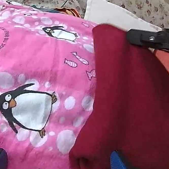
further back: the spot at pixel (15, 12) or the dark red garment at (140, 109) - the spot at pixel (15, 12)
measured distance the spot at pixel (17, 123) to the dark red garment at (140, 109) - 116 millimeters
measured distance the spot at pixel (75, 115) to the spot at pixel (146, 63) - 102 millimeters
depth at the spot at pixel (17, 123) - 123 millimeters
distance from camera to the spot at pixel (166, 167) - 126 millimeters
nearer item, the spot at pixel (75, 115) vs the spot at pixel (146, 63) - the spot at pixel (75, 115)
